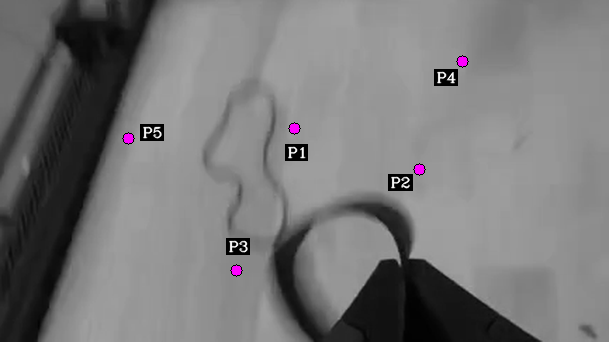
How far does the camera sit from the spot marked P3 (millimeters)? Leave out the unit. 322
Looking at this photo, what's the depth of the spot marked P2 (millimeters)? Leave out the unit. 322
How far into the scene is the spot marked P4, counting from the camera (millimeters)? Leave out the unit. 355
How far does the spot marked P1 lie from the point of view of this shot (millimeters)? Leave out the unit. 366
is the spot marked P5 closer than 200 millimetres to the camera no
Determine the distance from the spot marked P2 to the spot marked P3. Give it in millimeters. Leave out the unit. 148
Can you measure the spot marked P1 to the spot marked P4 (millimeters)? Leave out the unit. 144
